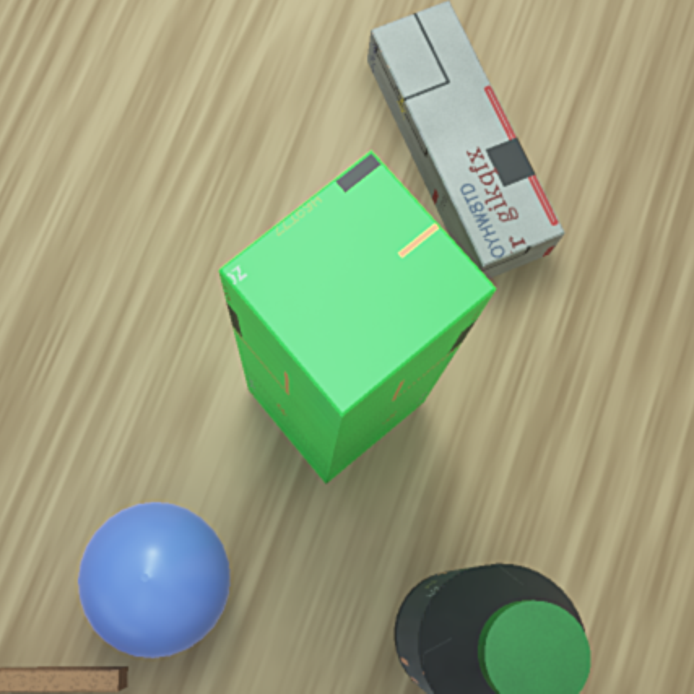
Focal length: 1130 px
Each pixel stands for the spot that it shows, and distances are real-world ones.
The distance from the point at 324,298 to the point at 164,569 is 6.5 in.
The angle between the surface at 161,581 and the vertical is 78 degrees.
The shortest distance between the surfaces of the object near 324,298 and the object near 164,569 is 2.0 in.
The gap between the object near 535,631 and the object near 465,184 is 5.1 in.
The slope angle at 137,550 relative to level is 22 degrees.
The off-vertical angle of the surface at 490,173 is 90 degrees.
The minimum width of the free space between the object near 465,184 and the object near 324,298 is 2.1 in.
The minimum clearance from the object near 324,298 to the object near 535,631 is 2.3 in.
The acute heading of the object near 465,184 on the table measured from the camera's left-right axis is 67 degrees.
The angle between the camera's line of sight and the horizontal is 77 degrees.
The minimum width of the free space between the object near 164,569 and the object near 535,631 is 2.8 in.
